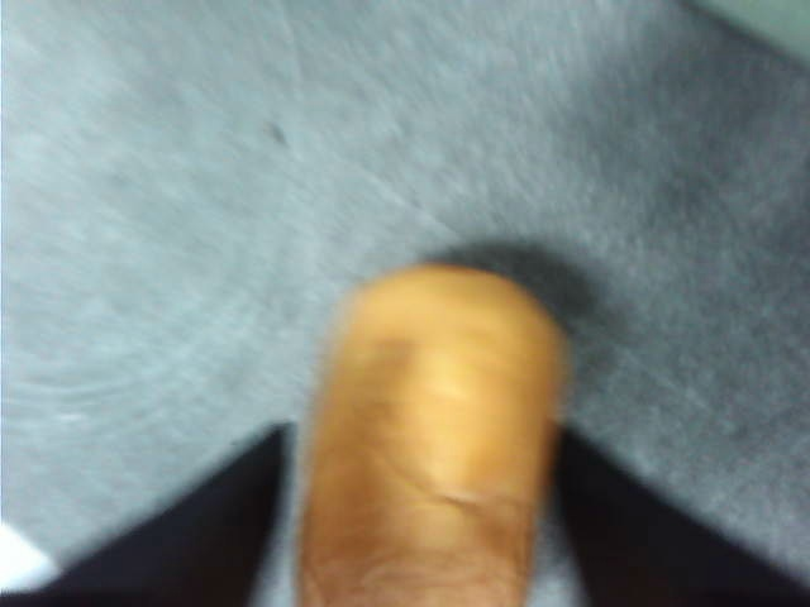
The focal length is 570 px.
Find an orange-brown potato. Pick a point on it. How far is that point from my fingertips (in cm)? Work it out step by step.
Where the fingertips would meet: at (419, 438), depth ≈ 12.3 cm
Orange-brown potato: at (434, 429), depth ≈ 9.3 cm
Forward = object depth − fingertip depth = 9.3 − 12.3 = -3.0 cm
Right of the fingertips ≈ 0.2 cm
Down from the fingertips ≈ -0.9 cm
Straight-line distance = √(forward² + right² + down²) = √((-3.0)² + 0.2² + (-0.9)²) = 3.1 cm
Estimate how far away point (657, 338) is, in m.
0.129
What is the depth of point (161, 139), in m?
0.146
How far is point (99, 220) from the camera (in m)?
0.151
